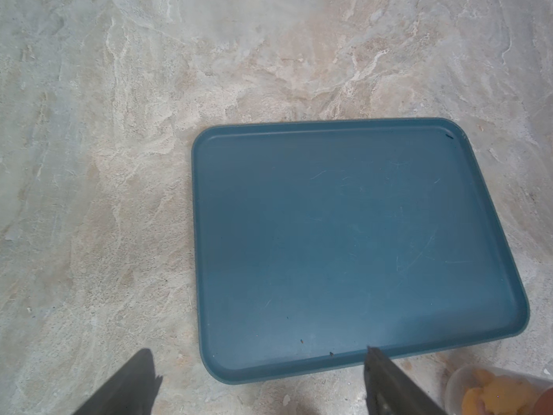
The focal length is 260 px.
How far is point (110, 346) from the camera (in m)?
0.250
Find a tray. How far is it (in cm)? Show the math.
Pixel: (351, 243)
Opposite edges: (195, 256), (505, 240)
Span in the image = √((505 − 195)² + (256 − 240)²) = 310 px
Actual span ≈ 37.3 cm
Depth = focal length × actual span / span in the image = 260 × 37.3 / 310 = 31.3 cm
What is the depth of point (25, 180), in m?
0.286
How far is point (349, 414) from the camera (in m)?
0.257
